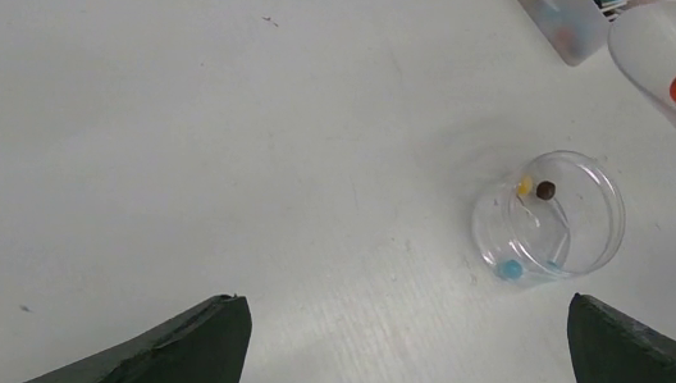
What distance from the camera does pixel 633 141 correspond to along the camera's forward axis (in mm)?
433

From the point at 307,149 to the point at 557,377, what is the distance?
9.23 inches

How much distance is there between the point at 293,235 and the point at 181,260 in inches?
2.74

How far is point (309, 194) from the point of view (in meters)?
0.374

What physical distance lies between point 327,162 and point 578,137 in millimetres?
202

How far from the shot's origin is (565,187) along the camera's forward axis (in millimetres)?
410

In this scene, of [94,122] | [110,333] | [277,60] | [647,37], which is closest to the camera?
[647,37]

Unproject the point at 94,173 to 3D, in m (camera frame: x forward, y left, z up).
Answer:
(0.356, 0.145, 0.010)

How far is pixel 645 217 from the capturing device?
415mm

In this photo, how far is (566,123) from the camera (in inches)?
16.78

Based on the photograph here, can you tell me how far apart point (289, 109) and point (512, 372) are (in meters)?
0.235

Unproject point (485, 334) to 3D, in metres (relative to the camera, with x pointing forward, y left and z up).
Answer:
(0.366, -0.101, -0.098)

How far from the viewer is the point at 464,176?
39.7cm

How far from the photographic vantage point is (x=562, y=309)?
14.97 inches

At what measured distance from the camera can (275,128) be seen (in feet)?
1.259

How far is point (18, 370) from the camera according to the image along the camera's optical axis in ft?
1.045

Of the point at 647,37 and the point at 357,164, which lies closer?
the point at 647,37

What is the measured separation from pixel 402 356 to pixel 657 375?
0.278 metres

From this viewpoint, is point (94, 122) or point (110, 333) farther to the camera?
point (94, 122)

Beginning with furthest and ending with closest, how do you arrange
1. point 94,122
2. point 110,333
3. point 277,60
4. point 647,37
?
1. point 277,60
2. point 94,122
3. point 110,333
4. point 647,37

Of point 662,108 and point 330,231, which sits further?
point 330,231

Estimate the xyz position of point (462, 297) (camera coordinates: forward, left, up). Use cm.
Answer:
(37.1, -8.6, -7.3)

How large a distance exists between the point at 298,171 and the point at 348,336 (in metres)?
0.113
